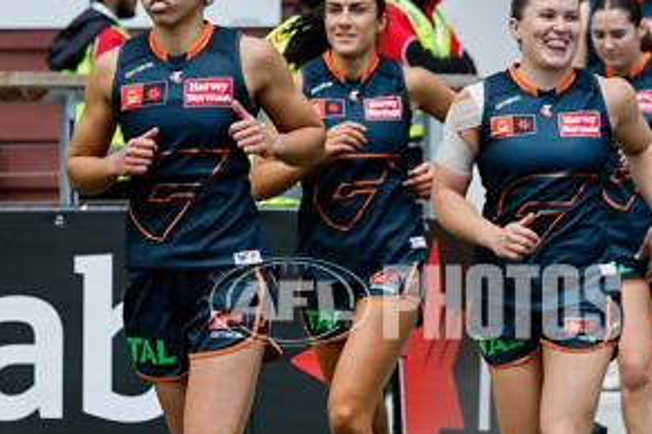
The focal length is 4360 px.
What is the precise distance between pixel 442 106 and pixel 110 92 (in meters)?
3.27

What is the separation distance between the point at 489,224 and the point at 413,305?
1176 mm

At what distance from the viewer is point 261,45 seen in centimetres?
1310

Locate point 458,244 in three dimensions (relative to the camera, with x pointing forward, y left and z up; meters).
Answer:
(18.54, -0.56, -0.12)

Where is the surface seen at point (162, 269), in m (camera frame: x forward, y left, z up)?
(12.83, 0.48, -0.15)

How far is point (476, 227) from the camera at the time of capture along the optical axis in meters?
14.3

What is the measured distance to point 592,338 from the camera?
14386 mm

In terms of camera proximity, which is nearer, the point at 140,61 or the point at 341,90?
the point at 140,61

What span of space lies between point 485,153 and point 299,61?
7.26ft

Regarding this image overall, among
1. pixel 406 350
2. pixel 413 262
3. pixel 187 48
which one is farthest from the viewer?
pixel 406 350

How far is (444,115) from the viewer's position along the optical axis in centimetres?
1635

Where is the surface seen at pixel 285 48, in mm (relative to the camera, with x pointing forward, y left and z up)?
(17055, 157, 660)

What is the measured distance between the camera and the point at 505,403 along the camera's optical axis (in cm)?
1487

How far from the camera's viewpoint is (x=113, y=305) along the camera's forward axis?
18.0m

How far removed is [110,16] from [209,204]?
385 inches

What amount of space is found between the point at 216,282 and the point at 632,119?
2492 mm

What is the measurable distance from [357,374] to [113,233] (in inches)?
117

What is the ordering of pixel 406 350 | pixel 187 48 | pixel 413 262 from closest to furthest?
pixel 187 48 < pixel 413 262 < pixel 406 350

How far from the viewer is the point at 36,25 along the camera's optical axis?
91.2 feet

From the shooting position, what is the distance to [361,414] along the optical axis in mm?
15271

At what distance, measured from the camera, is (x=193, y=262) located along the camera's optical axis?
12.8 m

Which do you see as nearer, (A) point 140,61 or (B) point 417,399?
(A) point 140,61
